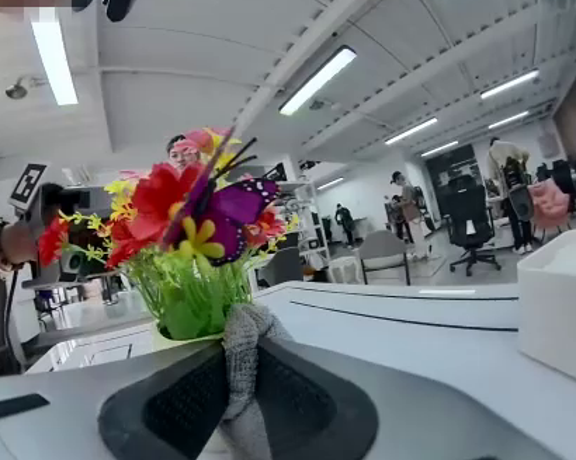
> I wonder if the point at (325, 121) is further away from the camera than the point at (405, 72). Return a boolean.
true
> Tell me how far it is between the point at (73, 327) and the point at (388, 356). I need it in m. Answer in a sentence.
The distance is about 4.97 meters.
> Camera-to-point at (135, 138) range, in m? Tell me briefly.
2.62 meters.
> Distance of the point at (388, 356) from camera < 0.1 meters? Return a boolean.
false
